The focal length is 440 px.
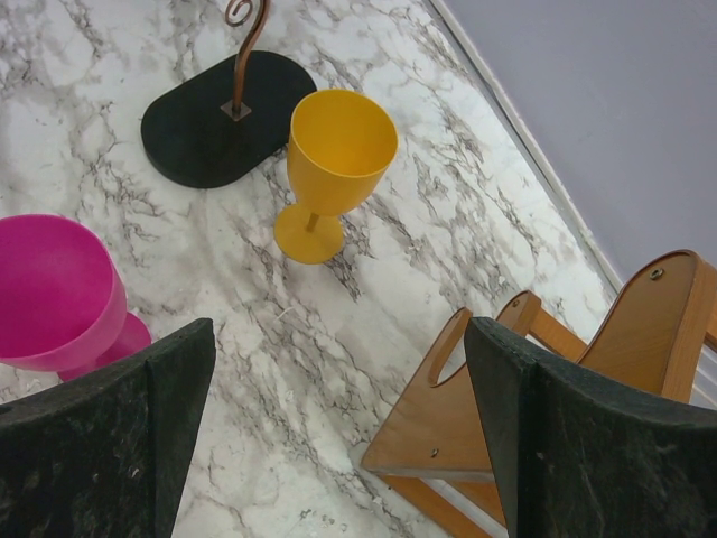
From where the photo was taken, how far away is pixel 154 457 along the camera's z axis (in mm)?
102

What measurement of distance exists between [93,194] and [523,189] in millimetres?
514

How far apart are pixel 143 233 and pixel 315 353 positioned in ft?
0.669

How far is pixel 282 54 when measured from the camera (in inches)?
22.34

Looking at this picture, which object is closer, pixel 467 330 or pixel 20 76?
pixel 467 330

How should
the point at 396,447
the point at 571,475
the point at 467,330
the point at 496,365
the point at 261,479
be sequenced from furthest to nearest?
the point at 261,479
the point at 396,447
the point at 467,330
the point at 496,365
the point at 571,475

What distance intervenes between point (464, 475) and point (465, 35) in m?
0.676

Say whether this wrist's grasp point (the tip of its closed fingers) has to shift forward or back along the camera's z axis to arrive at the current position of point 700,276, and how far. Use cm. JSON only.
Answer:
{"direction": "forward", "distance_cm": 2.1}

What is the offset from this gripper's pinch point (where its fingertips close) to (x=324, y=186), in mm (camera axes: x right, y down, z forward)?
(-20, -82, 183)

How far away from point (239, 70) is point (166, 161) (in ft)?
0.388

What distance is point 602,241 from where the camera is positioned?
0.603m

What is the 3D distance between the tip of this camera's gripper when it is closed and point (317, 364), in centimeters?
28.9

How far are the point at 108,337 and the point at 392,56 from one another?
540mm

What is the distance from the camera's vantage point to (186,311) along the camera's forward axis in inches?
16.20

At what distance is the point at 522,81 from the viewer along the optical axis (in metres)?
0.636

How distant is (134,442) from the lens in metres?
0.093

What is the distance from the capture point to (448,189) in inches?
22.02

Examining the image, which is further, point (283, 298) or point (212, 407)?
point (283, 298)

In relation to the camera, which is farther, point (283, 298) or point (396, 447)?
point (283, 298)

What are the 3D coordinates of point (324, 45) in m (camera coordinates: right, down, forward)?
(-0.049, -0.306, 0.595)

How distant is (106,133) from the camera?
457mm

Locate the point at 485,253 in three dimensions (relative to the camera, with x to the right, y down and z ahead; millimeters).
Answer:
(152, -21, 537)

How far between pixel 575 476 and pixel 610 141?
0.586 metres

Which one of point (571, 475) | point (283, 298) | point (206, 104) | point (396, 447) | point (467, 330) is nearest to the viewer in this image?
point (571, 475)

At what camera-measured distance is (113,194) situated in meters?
0.434

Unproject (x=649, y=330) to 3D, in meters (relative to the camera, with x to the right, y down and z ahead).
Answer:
(0.114, 0.023, 0.172)

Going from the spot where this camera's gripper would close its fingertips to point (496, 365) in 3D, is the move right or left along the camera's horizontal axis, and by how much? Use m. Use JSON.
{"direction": "right", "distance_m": 0.043}
